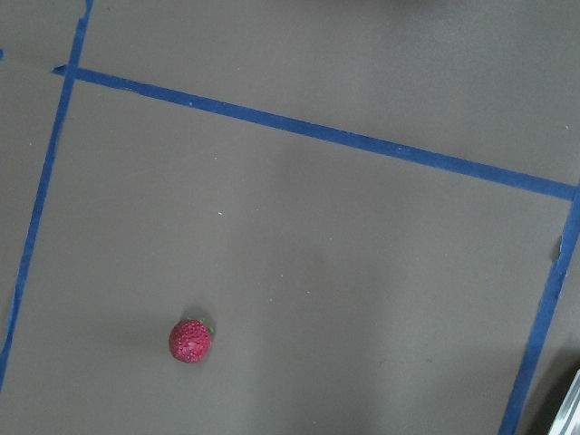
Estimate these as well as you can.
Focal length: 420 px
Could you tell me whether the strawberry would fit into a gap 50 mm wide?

yep

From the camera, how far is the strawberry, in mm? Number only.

303

